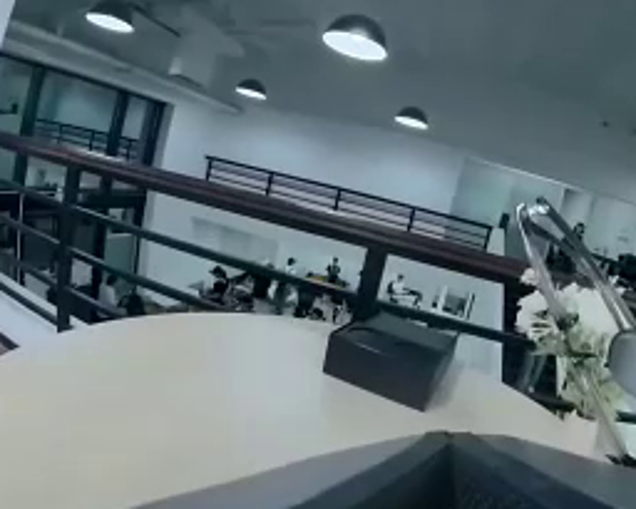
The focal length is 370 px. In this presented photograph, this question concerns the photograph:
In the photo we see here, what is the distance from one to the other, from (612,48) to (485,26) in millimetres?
1476

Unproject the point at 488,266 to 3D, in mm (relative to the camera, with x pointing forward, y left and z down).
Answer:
(984, -475, 37)

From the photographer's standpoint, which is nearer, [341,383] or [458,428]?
[458,428]

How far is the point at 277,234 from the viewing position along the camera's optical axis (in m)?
6.812

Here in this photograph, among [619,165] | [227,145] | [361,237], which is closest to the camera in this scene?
[361,237]

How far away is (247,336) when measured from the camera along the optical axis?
775mm

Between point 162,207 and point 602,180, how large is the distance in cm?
789.7

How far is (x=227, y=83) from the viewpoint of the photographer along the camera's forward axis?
6386mm

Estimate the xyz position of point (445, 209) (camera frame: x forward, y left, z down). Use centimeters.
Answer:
(639.4, -224.0, -81.4)

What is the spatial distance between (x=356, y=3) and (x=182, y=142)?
440.1 cm

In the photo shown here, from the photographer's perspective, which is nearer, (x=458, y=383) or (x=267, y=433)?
(x=267, y=433)

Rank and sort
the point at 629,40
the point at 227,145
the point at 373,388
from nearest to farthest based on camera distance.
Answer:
the point at 373,388 < the point at 629,40 < the point at 227,145

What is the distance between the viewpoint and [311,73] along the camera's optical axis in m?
5.976

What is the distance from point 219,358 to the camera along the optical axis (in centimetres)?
67.7

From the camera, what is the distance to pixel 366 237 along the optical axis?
3.600 feet

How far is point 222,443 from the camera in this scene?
47.3 centimetres

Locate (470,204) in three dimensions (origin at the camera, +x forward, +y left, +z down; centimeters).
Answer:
(645.0, -275.5, -93.6)

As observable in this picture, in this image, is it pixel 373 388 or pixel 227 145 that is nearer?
pixel 373 388

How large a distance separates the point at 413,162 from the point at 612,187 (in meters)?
3.555

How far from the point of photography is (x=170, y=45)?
480.0 cm

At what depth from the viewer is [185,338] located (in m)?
0.719

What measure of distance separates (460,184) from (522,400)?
6.333 m

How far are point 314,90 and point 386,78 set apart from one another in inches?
47.24
